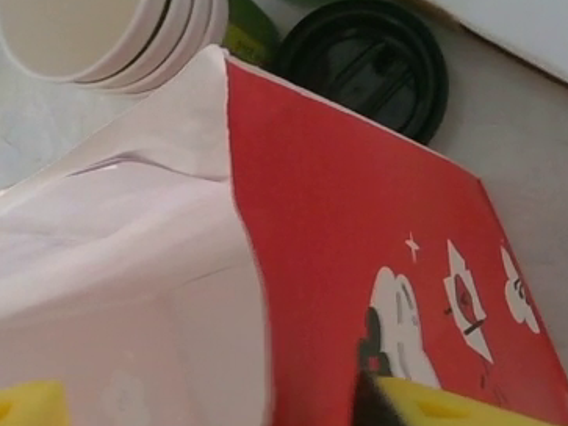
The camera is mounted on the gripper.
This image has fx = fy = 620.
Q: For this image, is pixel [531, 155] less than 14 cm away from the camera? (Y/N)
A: N
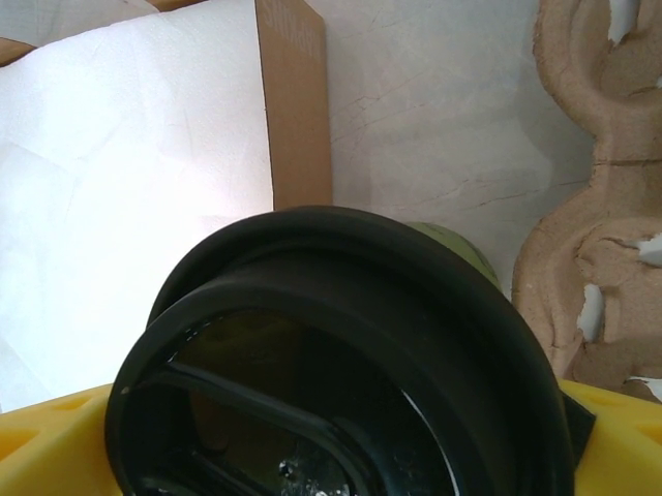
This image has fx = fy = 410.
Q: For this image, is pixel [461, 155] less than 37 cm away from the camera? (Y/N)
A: Y
